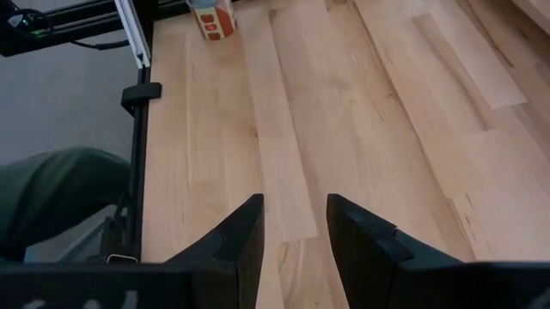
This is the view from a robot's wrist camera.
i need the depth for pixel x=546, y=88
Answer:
about 0.326 metres
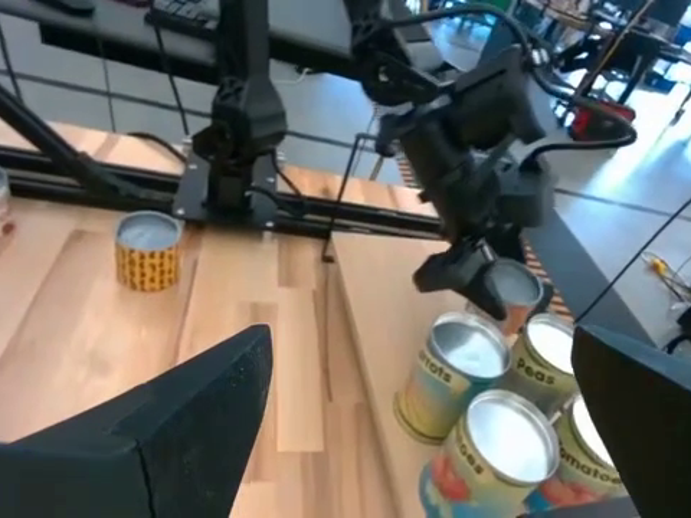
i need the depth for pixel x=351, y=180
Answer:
about 0.781 metres
